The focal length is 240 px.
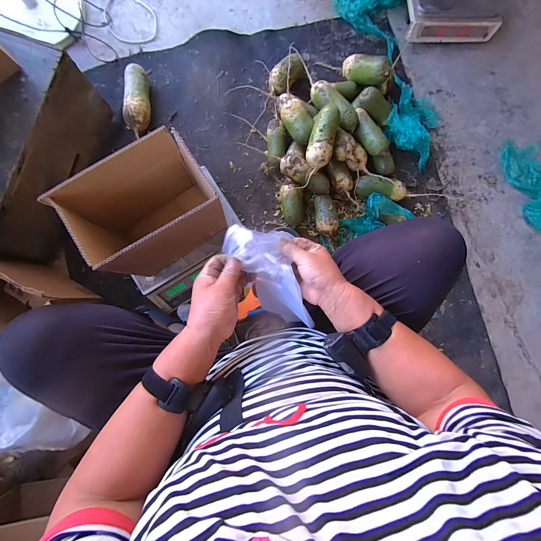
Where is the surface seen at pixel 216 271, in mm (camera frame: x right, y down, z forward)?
(-78, 2, 354)

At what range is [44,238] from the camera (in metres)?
0.69

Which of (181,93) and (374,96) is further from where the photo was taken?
(181,93)

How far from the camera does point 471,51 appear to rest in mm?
871

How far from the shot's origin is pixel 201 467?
0.22 metres

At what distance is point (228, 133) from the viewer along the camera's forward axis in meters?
0.82

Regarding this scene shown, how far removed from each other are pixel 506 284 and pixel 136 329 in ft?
3.60

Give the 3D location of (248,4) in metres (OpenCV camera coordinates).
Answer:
(-0.077, -0.928, 0.852)

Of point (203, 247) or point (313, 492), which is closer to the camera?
point (313, 492)

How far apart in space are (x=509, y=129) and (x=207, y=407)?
1.25m

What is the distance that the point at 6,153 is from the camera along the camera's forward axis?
1.924 ft

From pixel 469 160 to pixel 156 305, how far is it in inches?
45.01

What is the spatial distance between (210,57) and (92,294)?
33.86 inches

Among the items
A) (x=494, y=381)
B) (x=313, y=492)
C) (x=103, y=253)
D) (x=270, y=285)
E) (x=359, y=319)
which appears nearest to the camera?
(x=313, y=492)

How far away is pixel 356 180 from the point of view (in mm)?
786

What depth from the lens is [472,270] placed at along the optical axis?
827 millimetres

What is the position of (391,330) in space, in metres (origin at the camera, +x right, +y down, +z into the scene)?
(0.171, 0.084, 0.343)

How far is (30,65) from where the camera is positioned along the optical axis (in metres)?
0.59

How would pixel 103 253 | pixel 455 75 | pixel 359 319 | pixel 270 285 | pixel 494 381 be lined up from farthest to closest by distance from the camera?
pixel 455 75 → pixel 494 381 → pixel 103 253 → pixel 270 285 → pixel 359 319

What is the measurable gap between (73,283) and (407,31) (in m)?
1.37

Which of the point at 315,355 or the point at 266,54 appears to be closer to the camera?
the point at 315,355

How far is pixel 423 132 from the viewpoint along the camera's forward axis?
0.77 m

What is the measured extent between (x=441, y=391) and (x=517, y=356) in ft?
2.59
